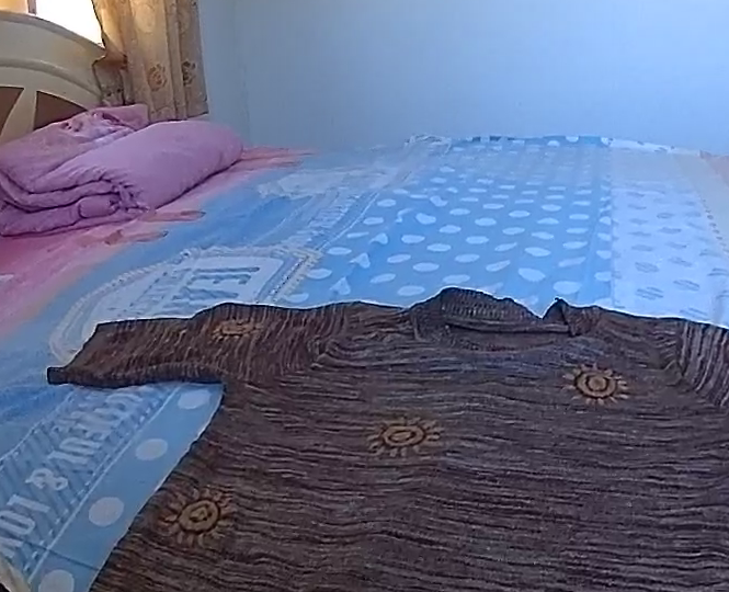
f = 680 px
Of the point at 393,458 and the point at 511,302, the lower depth value goes to the point at 393,458.
In camera coordinates, the point at 103,112 has a depth of 160 cm.
Subtracting the depth of the point at 380,178 from that of the point at 389,92 gives 127 cm.
Between the point at 383,43 and the point at 505,478, the object deeper in the scene is the point at 383,43.
